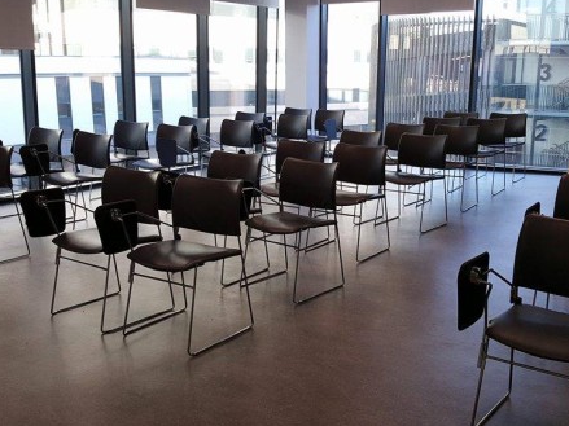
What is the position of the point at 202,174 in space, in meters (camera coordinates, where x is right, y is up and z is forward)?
(-1.07, 0.51, 9.22)

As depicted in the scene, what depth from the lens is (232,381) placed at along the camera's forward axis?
3.54 meters

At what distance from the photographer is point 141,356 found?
3837mm

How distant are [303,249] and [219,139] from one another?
3.67 meters

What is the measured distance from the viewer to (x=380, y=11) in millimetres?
10805

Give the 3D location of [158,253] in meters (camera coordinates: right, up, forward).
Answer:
(-0.73, -0.23, 4.06)

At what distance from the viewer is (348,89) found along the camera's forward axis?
11.7 meters

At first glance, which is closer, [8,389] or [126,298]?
[8,389]

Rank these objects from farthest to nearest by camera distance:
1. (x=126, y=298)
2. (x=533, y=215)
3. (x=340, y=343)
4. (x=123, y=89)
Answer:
(x=123, y=89) > (x=126, y=298) > (x=340, y=343) > (x=533, y=215)

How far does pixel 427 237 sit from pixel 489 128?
2.87 meters

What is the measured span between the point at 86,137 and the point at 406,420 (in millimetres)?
4909

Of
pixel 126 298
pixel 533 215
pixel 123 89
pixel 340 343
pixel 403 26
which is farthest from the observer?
pixel 403 26

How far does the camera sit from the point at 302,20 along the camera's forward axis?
439 inches

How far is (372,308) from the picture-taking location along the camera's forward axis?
15.0 feet

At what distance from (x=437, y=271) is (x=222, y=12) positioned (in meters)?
6.22

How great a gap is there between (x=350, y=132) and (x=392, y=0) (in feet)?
14.5

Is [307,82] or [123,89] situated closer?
[123,89]

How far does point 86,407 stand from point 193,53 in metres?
7.42

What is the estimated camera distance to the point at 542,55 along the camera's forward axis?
33.2ft

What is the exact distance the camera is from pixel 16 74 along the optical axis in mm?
7860

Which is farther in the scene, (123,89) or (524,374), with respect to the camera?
(123,89)

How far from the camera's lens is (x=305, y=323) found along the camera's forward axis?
4.33m

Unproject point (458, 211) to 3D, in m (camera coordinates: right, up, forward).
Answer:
(1.89, 0.01, 7.58)
